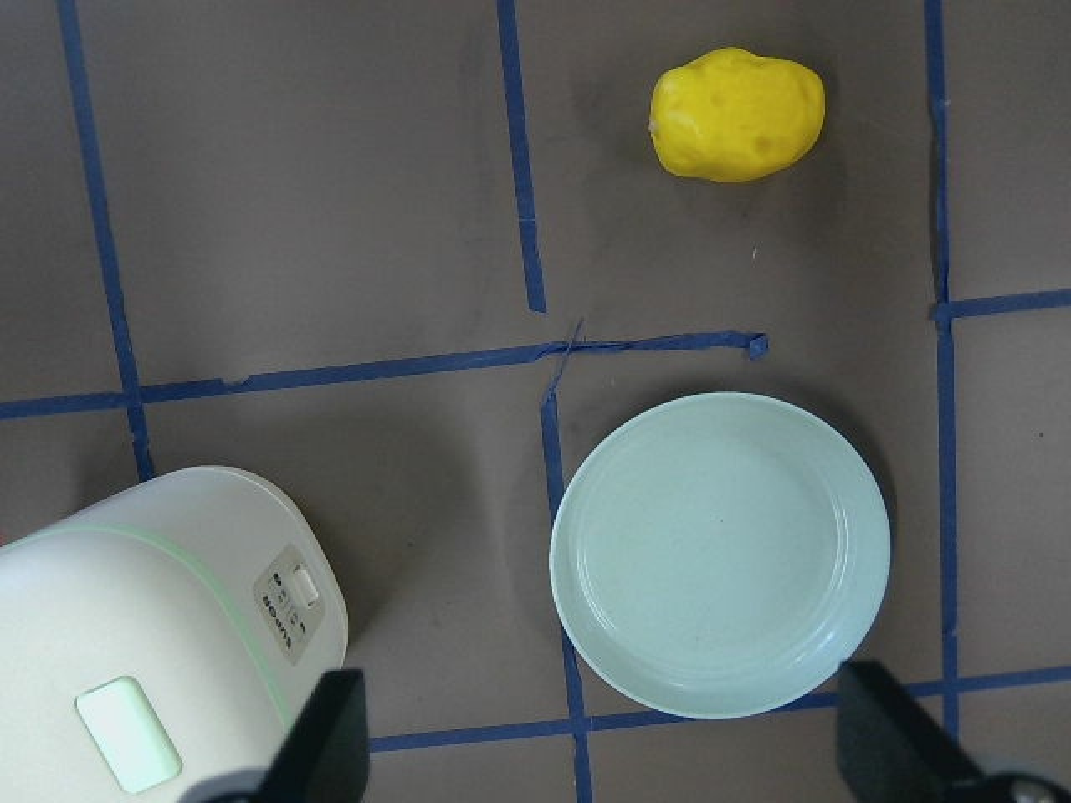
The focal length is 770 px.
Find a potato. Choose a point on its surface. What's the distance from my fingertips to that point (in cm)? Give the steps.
Where the fingertips would meet: at (598, 687), depth ≈ 16.0 cm
Potato: at (735, 112), depth ≈ 38.5 cm
Ahead = object depth - fingertip depth = 38.5 - 16.0 = 22.5 cm
Right of the fingertips ≈ 8.4 cm
Down from the fingertips ≈ -20.1 cm
Distance = √(ahead² + right² + down²) = √(22.5² + 8.4² + (-20.1)²) = 31.3 cm
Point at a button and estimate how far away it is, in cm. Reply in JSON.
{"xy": [307, 584], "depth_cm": 40.3}
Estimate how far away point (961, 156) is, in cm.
44.2
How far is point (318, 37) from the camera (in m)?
0.429
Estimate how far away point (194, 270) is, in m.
0.449
